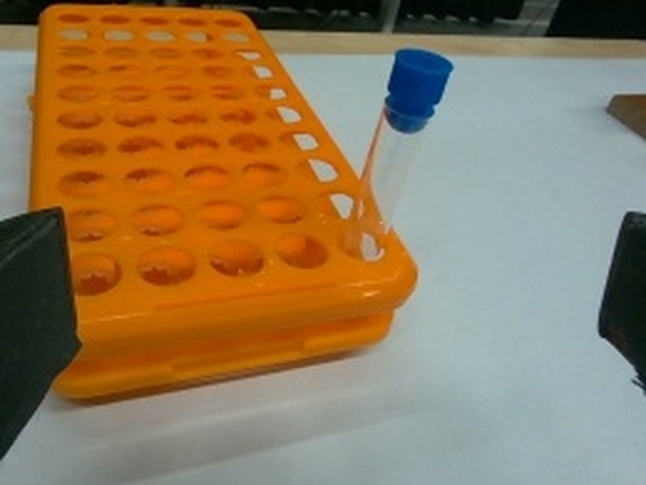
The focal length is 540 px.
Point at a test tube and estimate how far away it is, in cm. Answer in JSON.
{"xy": [423, 68], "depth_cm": 14.4}
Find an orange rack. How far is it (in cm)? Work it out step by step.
Location: (192, 167)
Opposite edges: (34, 208), (349, 166)
Size in the image = sqrt((349 - 34)^2 + (208 - 166)^2) = 318 px
Real size ≈ 12.3 cm
Distance = focal length * real size / size in the image = 540 * 12.3 / 318 = 20.9 cm
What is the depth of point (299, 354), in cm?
19.0
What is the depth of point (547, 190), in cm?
33.0
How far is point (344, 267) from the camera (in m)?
0.180
